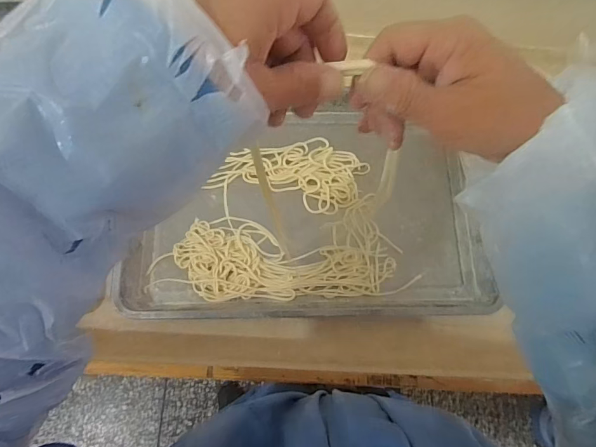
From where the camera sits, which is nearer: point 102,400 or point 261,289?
point 261,289

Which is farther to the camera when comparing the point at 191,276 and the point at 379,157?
the point at 379,157

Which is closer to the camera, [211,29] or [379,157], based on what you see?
[211,29]

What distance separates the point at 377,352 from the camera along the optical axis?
0.598 m

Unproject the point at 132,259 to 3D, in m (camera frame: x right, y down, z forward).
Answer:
(-0.259, 0.057, 0.617)

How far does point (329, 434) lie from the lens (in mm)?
318

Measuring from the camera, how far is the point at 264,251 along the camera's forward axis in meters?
0.647

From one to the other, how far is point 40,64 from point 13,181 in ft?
0.162

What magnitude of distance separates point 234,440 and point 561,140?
0.290 meters

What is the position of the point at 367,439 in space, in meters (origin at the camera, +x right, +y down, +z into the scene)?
(0.056, 0.173, 0.315)

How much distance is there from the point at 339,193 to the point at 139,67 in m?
0.531

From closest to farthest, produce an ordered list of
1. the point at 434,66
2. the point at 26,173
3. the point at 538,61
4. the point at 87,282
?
1. the point at 26,173
2. the point at 87,282
3. the point at 434,66
4. the point at 538,61

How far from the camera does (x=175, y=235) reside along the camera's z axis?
0.654 meters

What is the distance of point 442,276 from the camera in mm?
650

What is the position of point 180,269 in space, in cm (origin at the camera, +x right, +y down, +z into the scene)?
(-18.6, 7.4, 62.5)

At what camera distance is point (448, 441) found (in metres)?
0.341

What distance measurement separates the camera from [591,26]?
2.443 feet

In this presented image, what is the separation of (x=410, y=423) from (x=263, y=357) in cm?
29.1

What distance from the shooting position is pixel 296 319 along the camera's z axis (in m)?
0.620

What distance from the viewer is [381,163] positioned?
70.8 centimetres

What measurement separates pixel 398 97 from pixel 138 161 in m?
0.141

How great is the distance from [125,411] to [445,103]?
4.474 ft

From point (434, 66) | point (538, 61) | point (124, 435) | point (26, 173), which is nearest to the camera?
point (26, 173)
